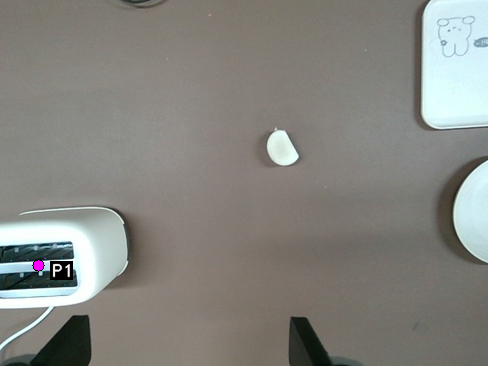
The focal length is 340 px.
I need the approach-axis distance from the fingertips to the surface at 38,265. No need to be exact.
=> 344 millimeters
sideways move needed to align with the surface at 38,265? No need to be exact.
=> 253 millimeters to the left
